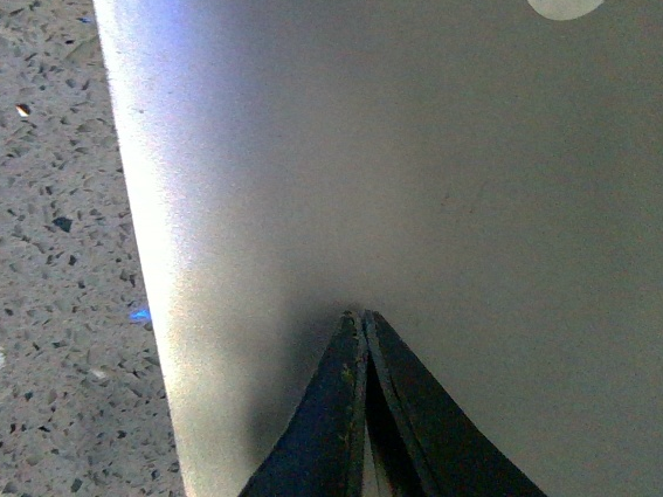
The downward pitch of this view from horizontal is 78°.
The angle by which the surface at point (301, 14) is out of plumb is 90°.
